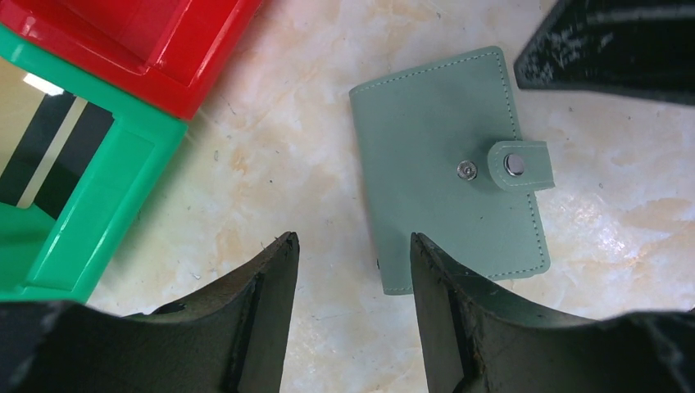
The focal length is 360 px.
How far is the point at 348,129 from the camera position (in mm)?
191

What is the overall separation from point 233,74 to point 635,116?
0.210 m

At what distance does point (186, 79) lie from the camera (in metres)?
0.167

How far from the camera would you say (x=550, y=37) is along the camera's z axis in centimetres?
11.9

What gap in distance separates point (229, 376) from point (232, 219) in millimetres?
144

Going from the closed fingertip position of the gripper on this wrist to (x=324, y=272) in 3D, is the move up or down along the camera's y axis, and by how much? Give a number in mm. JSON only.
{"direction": "down", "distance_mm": 22}

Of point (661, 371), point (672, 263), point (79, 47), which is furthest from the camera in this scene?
point (672, 263)

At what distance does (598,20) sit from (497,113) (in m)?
0.057

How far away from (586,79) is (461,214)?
71 mm

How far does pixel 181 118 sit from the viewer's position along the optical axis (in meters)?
0.175

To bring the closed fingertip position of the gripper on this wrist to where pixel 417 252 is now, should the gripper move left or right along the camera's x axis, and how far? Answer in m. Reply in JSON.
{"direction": "right", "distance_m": 0.024}

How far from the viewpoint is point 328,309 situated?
7.62 inches

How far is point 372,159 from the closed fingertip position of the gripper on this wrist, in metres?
0.047

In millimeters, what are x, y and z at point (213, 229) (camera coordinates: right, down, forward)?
(-81, 19, 204)

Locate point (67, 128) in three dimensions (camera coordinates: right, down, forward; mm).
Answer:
(-174, -41, 213)

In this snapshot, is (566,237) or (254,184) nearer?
(566,237)

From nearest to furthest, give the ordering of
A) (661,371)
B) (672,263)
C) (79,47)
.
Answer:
(661,371)
(79,47)
(672,263)

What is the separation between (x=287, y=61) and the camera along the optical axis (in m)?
0.197

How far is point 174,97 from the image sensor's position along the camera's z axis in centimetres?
16.7

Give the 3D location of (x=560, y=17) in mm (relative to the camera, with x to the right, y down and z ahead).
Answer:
(67, -58, 112)

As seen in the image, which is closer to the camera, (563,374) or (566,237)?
(563,374)

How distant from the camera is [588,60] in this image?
0.374ft

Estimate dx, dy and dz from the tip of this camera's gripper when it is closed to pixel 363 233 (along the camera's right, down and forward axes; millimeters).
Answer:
(5, 1, 41)

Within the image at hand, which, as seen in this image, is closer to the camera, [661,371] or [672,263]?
[661,371]

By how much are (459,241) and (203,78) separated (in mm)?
145

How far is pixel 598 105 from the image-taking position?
0.562 feet

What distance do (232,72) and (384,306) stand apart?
0.157 meters
